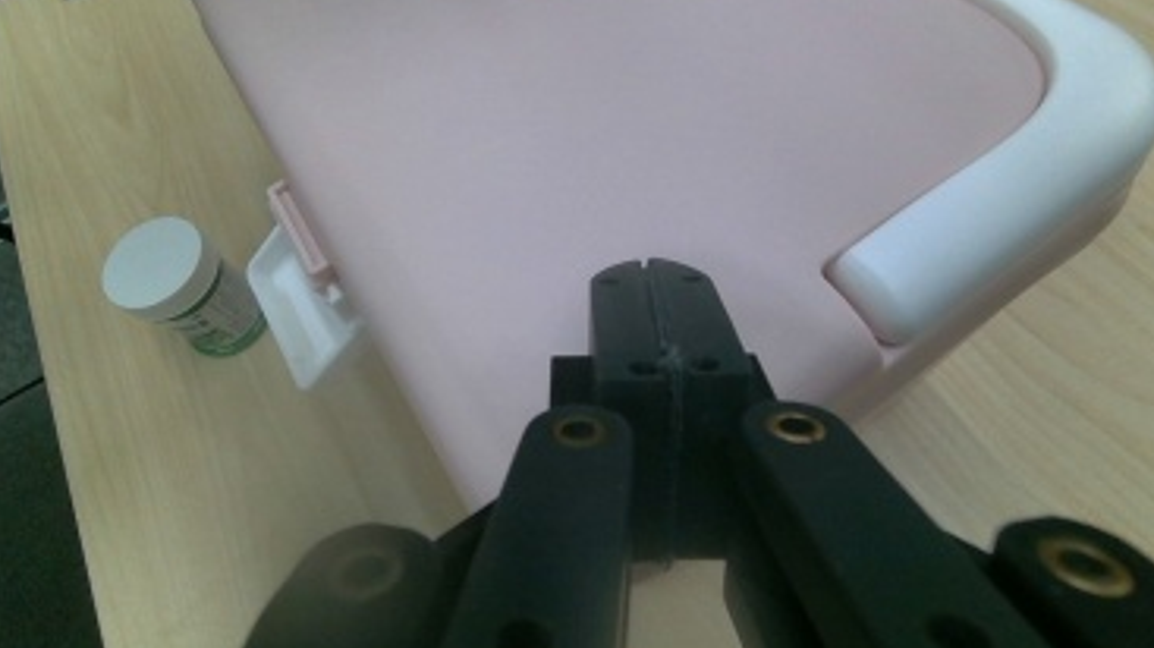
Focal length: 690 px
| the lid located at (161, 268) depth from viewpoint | 10in |
